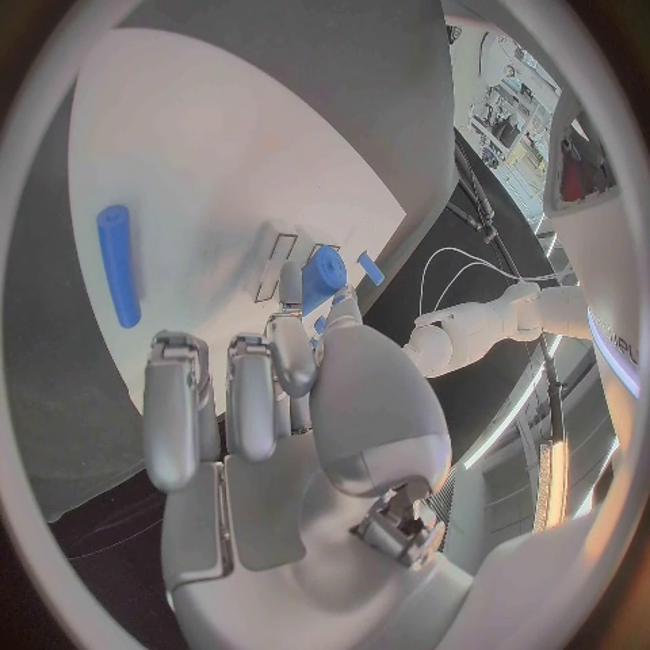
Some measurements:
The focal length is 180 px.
What's the straight distance from the spot at (x=184, y=245) over to the spot at (x=474, y=233)? Reply in plain English. In the real scene, the spot at (x=184, y=245) and the spot at (x=474, y=233) are separated by 0.809 meters, point to point.
Depth estimate for the spot at (x=272, y=285), please. Reply in plain English. The depth of the spot at (x=272, y=285) is 0.149 meters.
Along the viewing direction, how far away is the spot at (x=474, y=233)? Reply in plain English. From the lens, the spot at (x=474, y=233) is about 0.500 meters away.
In this picture, how far from the camera is the spot at (x=287, y=183)? Reply in plain English. The estimated depth of the spot at (x=287, y=183) from the camera is 0.104 meters.
Give me the range from the camera to the spot at (x=458, y=478). Reply in plain English. From the viewpoint of this photo, the spot at (x=458, y=478) is 1.335 meters away.
How far from the camera would you say the spot at (x=221, y=159) is? Reply in plain English. The distance from the camera to the spot at (x=221, y=159) is 0.067 meters.
Where along the depth axis is the spot at (x=184, y=245), counting from the camera? Reply in plain English. From the viewpoint of this photo, the spot at (x=184, y=245) is 0.082 meters away.
